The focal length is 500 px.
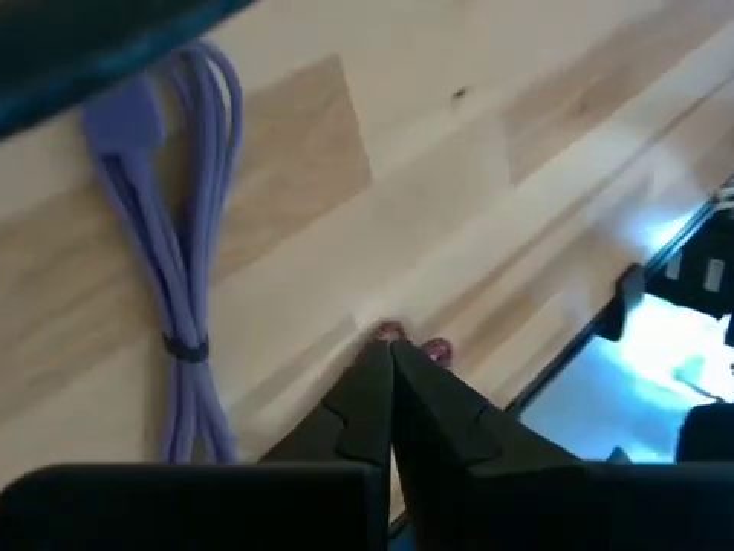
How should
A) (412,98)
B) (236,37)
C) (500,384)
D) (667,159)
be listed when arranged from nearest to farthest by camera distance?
(236,37)
(412,98)
(500,384)
(667,159)

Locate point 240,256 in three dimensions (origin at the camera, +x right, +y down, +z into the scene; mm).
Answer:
(-39, -6, 153)

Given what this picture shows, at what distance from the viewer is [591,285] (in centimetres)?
32.5

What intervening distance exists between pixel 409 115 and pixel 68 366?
134 millimetres

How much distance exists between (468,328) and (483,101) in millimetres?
108

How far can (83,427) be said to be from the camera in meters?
0.139

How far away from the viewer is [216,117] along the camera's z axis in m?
0.126

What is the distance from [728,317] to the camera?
1.936 feet

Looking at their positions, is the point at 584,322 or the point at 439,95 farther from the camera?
the point at 584,322

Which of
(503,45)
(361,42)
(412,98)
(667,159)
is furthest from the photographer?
(667,159)

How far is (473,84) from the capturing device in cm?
19.2

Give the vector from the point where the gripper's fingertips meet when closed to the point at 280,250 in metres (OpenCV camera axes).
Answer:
(-0.034, -0.028, 0.052)

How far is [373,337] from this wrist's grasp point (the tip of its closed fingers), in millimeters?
97

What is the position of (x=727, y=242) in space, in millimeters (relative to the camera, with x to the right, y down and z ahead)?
(382, -35, 538)

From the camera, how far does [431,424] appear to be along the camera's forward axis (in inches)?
2.78

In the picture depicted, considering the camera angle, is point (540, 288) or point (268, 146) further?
point (540, 288)

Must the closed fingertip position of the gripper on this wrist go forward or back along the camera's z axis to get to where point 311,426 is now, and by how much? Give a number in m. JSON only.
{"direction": "back", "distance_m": 0.042}

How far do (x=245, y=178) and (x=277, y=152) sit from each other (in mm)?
13

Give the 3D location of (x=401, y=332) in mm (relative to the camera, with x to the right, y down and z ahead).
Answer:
(15, 25, 217)

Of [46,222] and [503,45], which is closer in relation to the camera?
[46,222]

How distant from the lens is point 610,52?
246 mm

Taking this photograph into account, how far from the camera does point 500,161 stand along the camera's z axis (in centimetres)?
22.0

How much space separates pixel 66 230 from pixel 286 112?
68 mm

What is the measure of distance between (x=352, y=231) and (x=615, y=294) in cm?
25.3

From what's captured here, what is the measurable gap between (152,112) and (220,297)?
0.202 ft

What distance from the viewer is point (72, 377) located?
13.2 cm

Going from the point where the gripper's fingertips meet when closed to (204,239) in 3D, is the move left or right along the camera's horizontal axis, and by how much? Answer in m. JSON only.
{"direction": "left", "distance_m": 0.049}
